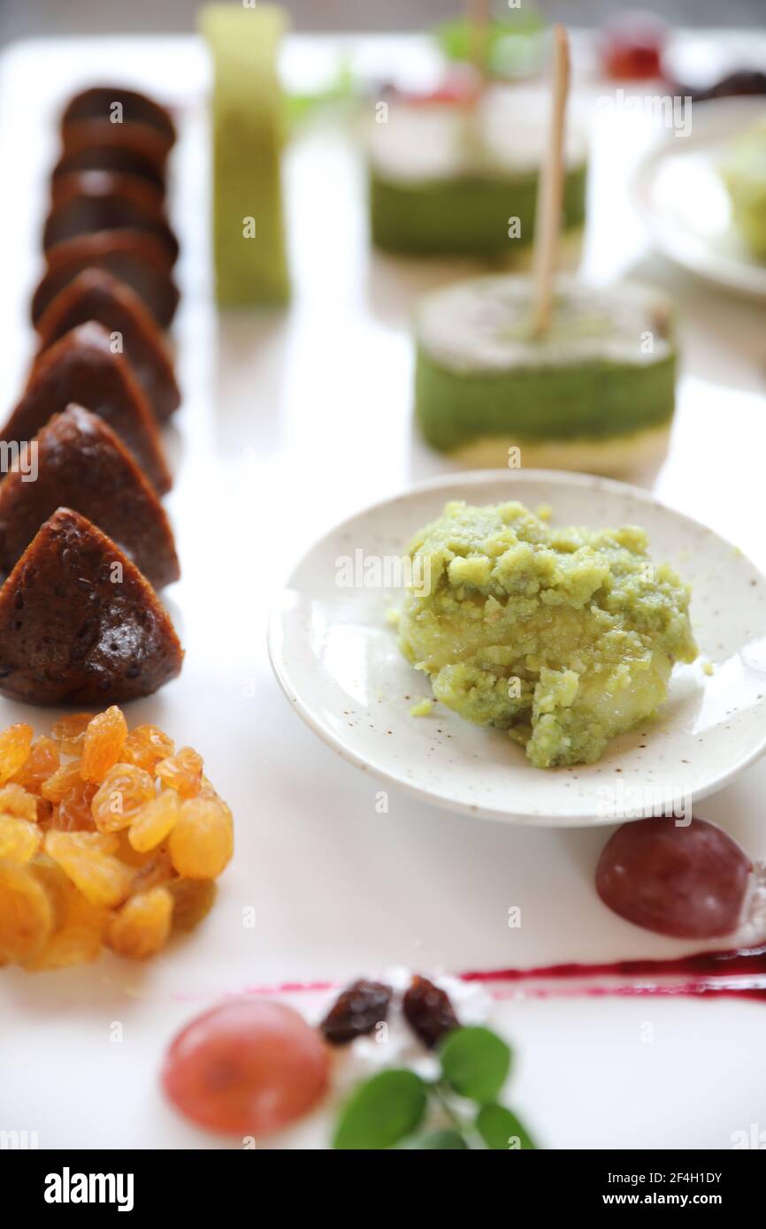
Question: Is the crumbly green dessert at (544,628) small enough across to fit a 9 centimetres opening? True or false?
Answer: true

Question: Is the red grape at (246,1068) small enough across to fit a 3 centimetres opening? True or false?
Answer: true

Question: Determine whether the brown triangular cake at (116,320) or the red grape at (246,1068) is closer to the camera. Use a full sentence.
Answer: In the depth comparison of the brown triangular cake at (116,320) and the red grape at (246,1068), the closer one is the red grape.

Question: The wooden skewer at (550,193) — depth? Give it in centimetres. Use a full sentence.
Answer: The wooden skewer at (550,193) has a depth from the camera of 33.3 centimetres.

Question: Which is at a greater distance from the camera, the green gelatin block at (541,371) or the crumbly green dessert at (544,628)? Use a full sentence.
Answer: Of the green gelatin block at (541,371) and the crumbly green dessert at (544,628), the one sitting further away is the green gelatin block.

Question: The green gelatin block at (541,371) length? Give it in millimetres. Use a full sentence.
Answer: Taking its longest dimension, the green gelatin block at (541,371) measures about 45 millimetres.

